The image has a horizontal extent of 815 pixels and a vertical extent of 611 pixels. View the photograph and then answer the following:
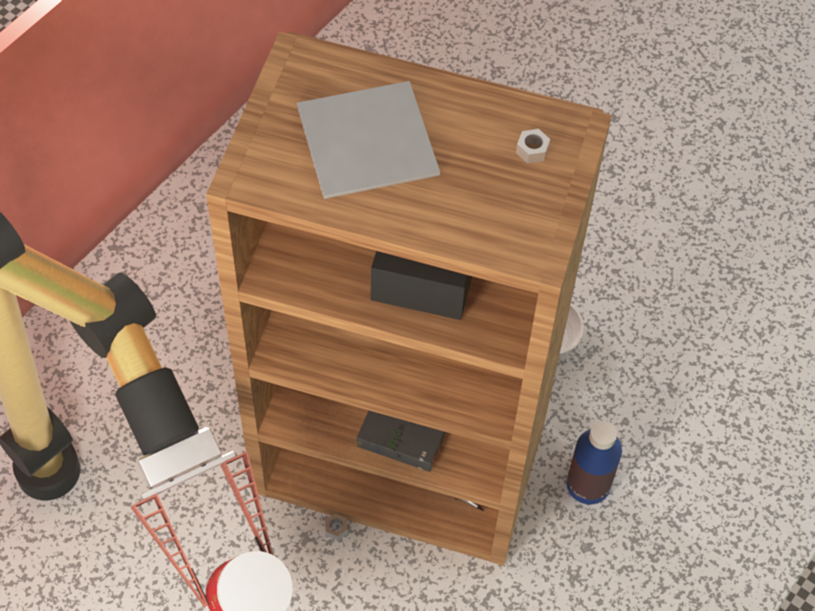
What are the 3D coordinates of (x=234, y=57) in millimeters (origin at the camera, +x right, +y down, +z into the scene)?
(-237, -339, 2135)

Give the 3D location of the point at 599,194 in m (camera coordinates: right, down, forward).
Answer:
(0.261, -0.151, 2.121)

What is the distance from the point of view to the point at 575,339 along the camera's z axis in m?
1.980

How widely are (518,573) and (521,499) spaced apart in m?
0.089

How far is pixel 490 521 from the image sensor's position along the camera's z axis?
6.082 ft

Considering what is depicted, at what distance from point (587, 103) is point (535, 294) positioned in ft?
2.570

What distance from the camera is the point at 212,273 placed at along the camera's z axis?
204.3 centimetres

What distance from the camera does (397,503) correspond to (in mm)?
1863

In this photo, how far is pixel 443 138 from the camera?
138.0cm

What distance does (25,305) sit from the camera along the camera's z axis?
2.035m

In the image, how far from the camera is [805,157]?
216.1cm

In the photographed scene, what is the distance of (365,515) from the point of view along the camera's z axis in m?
1.854

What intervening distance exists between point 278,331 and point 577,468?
1.385 feet

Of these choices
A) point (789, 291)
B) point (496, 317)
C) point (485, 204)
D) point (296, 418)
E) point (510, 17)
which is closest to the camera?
point (485, 204)

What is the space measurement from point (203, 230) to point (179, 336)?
0.165m

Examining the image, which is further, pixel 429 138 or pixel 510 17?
pixel 510 17

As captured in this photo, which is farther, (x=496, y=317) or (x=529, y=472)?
(x=529, y=472)
